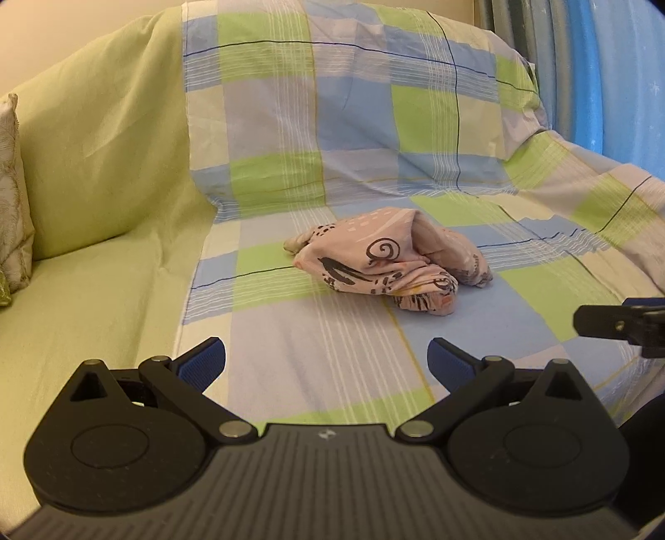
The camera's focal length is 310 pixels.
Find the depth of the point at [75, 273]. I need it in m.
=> 0.463
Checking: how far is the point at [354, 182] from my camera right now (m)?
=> 0.596
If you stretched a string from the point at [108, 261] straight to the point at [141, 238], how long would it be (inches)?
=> 3.8
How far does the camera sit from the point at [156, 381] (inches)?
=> 3.0
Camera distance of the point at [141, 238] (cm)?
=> 57.2
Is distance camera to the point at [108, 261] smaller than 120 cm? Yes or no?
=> Yes
